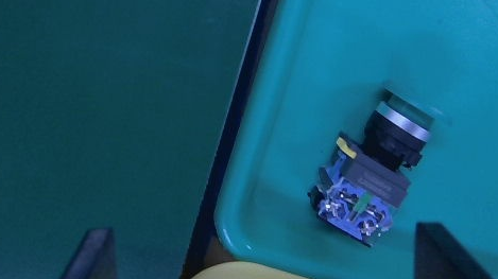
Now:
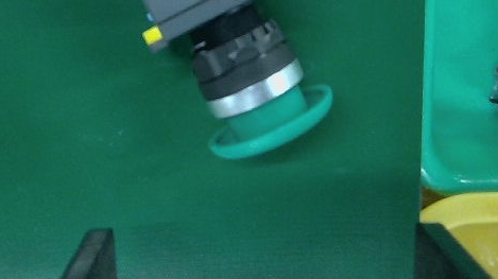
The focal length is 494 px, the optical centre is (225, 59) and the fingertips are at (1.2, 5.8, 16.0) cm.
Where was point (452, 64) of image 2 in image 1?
[284, 152]
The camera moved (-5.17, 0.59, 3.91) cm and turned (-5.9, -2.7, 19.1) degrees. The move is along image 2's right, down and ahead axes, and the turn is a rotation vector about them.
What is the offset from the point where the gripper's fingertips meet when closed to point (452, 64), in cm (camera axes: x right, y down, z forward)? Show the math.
Same point in image 1: (284, 152)
Lens distortion: small
Without the rotation = (284, 152) rotated by (5.9, 2.7, -19.1) degrees = (325, 74)
Shift in x = 325 - 452 = -127 px
Pixels from centre = 325 - 225 = 100 px
Depth = (focal length * move right - pixels from centre * move ahead) / shift = (494 * (-5.17) - 100 * 3.91) / (-127) = (-2553.98 - 391) / (-127) = -2944.98 / (-127) = 23.2 cm
Right of the camera = (x - centre x) * depth / focal length = (452 - 225) * 23.2 / 494 = 10.7 cm
Down from the camera = (y - centre y) * depth / focal length = (64 - 59) * 23.2 / 494 = 0.2 cm
Offset = (right, down, depth) - fingertips = (10.7, 0.2, 23.2) - (1.2, 5.8, 16.0) = (9.5, -5.6, 7.2) cm
Is that point where the fingertips would close? no
